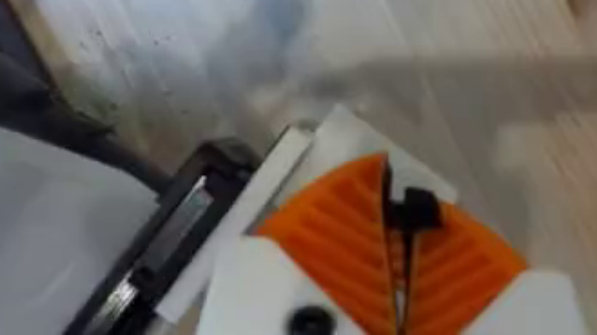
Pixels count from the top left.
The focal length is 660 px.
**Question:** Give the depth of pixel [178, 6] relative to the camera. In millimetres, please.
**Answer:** 397 mm

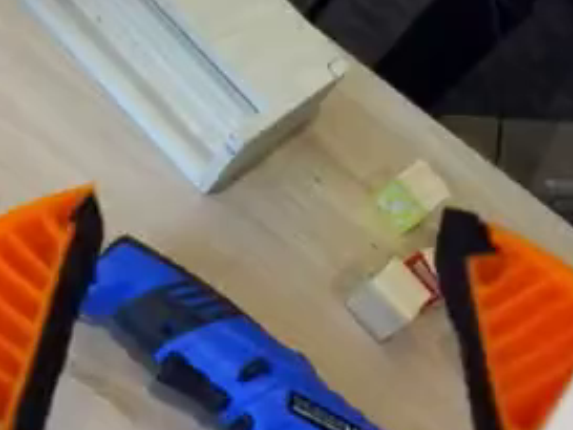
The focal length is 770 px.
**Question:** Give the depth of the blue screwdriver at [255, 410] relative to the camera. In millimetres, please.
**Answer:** 343 mm

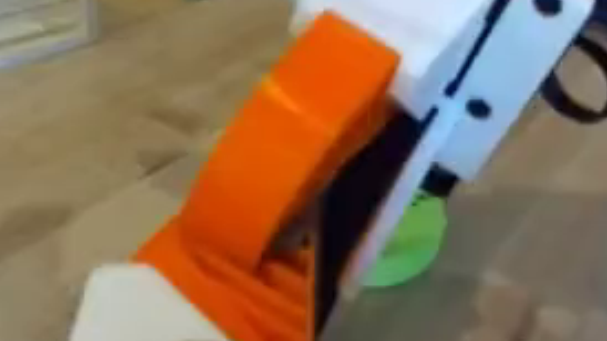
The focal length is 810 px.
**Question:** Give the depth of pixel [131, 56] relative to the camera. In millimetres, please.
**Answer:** 544 mm

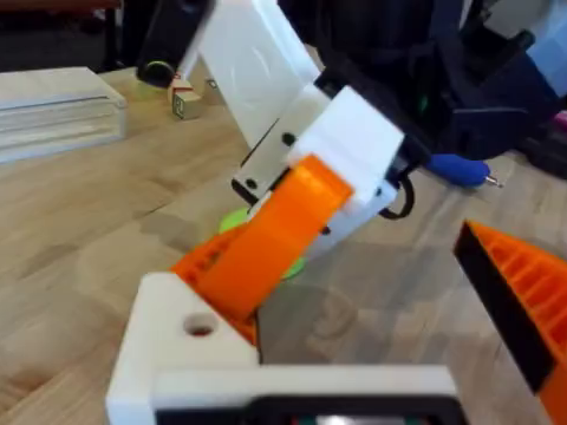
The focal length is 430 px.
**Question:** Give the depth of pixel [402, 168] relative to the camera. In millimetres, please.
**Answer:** 209 mm

